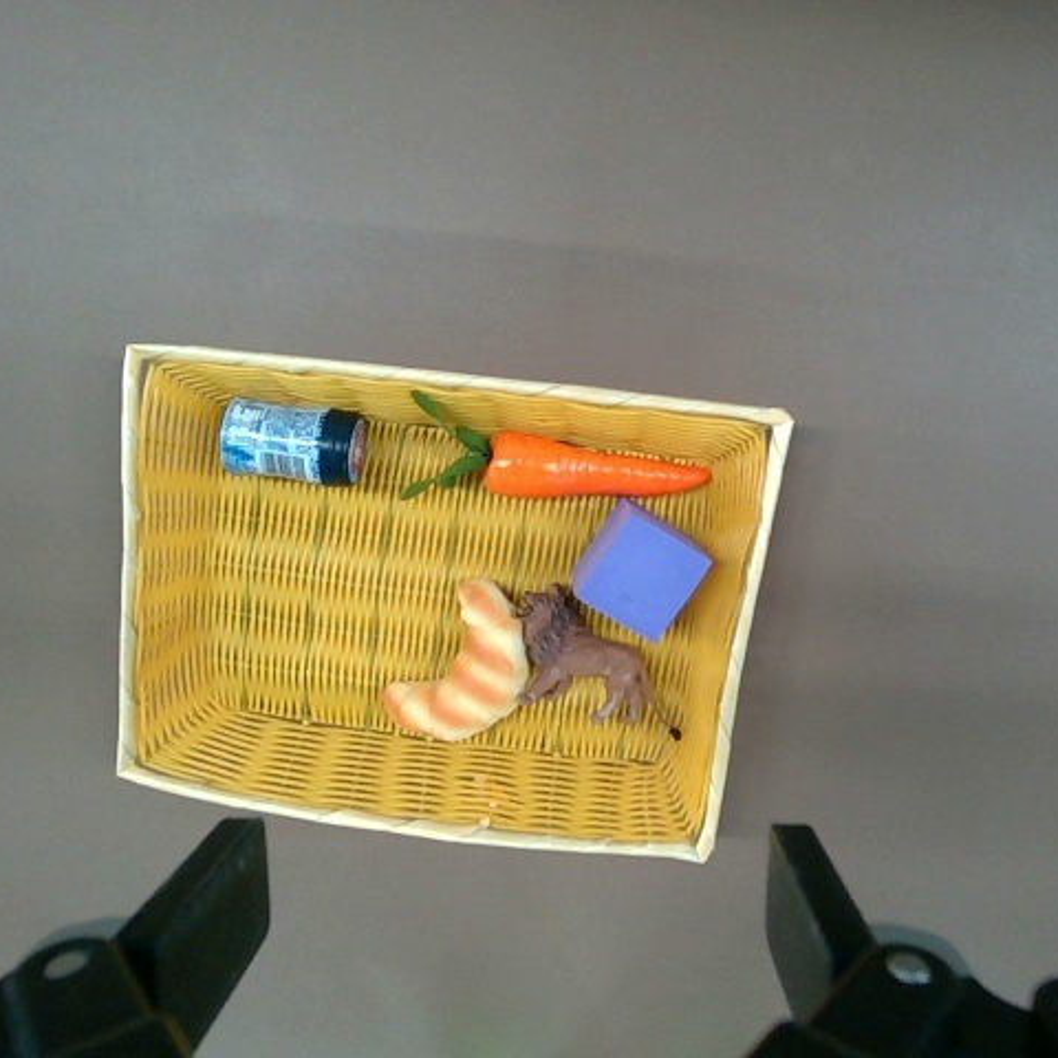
Query: If the striped croissant located at <452, 706> were shoved straight away from the purple block located at <638, 574>, which way would it slide in the camera's view, left or right?
A: left
B: right
Result: A
Query: Claim one says the yellow basket located at <281, 600> is the smaller object; claim two says the purple block located at <638, 574> is the smaller object. Which is right, claim one or claim two?
A: claim two
B: claim one
Result: A
Query: Would recording the width of the yellow basket located at <281, 600> in place of the width of the purple block located at <638, 574> underestimate or overestimate the true width of the purple block located at <638, 574>?
A: underestimate
B: overestimate
Result: B
Query: Would turning the camera right reduce the error in centring the yellow basket located at <281, 600>?
A: no
B: yes
Result: A
Query: A tool is carried from the striped croissant located at <452, 706> straight over to the purple block located at <638, 574>. Does it head right or left in the picture?
A: right
B: left
Result: A
